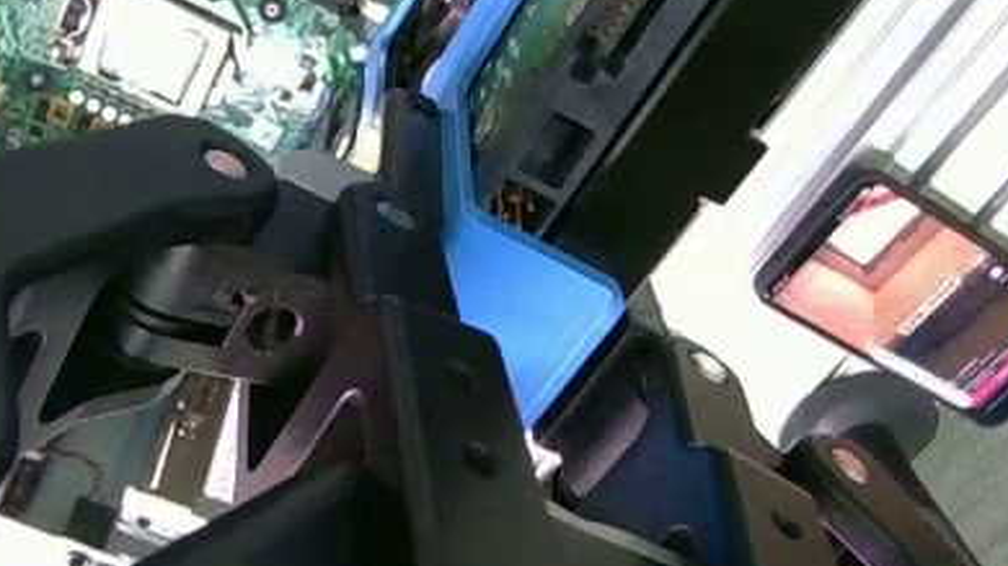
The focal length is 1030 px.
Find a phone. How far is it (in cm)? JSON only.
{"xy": [880, 272], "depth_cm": 47.2}
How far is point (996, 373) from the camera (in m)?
0.50
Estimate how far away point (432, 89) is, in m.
0.16
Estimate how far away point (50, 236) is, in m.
0.09
